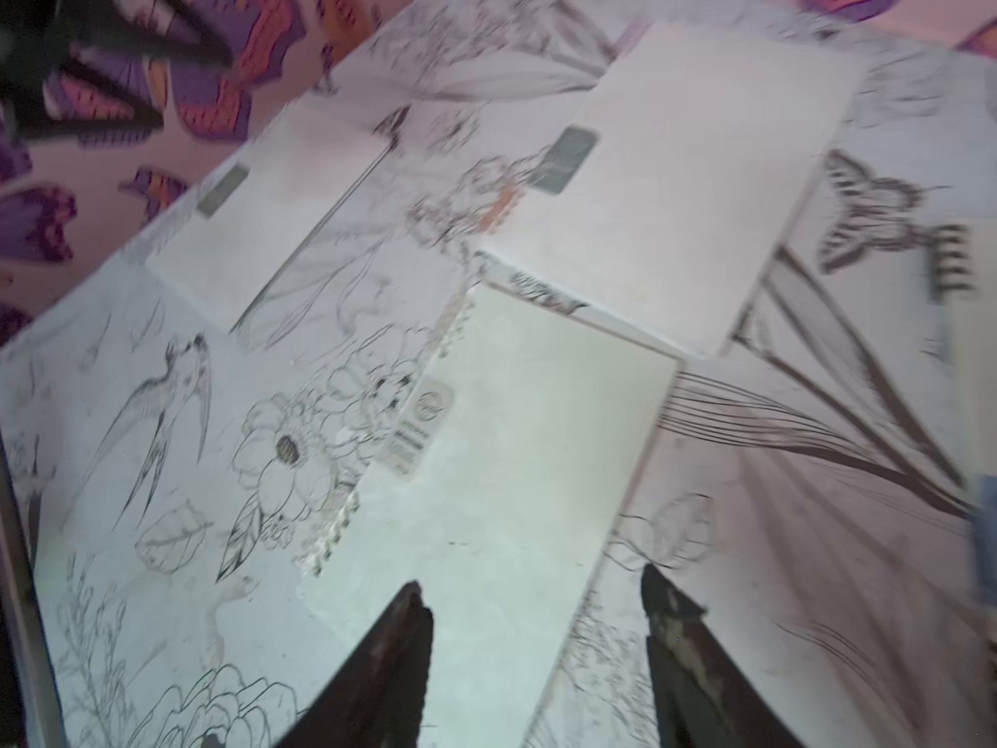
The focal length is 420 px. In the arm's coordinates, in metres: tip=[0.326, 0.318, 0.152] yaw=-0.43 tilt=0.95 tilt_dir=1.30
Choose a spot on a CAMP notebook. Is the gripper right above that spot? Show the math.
CAMP notebook: pixel (493, 487)
Going straight down, the gripper lands at: (593, 602)
Error right in the picture ≈ -0.055 m
Error up in the picture ≈ 0.056 m
Picture right, in the arm's axes = (cos(yaw), sin(yaw)) = (cos(-0.43), sin(-0.43)) = (0.909, -0.417)
Picture up, in the arm's axes = (-sin(yaw), cos(yaw)) = (0.417, 0.909)
Move = error right × picture right + error up × picture up = -0.055 × (0.909, -0.417) + 0.056 × (0.417, 0.909) = (-0.027, 0.074) m
Target = tip + move = (0.326, 0.318) + (-0.027, 0.074) = (0.299, 0.392) m
Distance to move = √((-0.027)² + 0.074²) = 0.079 m
Lined up (within 0.02 m)? 0.079 ≥ 0.02, so no
